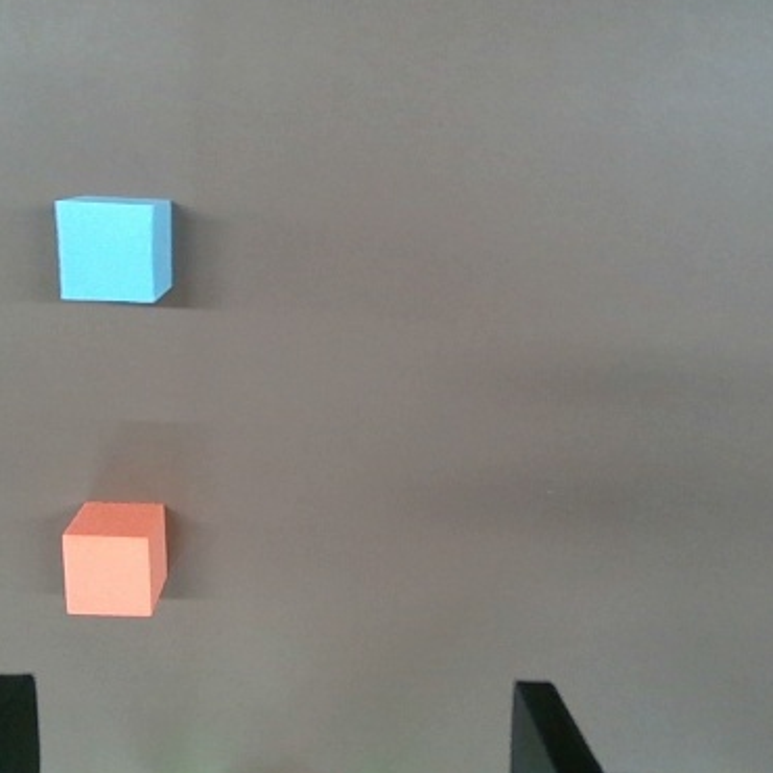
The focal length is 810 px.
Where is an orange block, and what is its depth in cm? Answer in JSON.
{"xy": [111, 558], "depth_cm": 56.7}
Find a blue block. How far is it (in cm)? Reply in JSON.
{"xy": [111, 251], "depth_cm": 49.8}
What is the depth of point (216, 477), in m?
0.614
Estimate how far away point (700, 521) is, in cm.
63.4
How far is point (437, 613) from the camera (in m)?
0.654
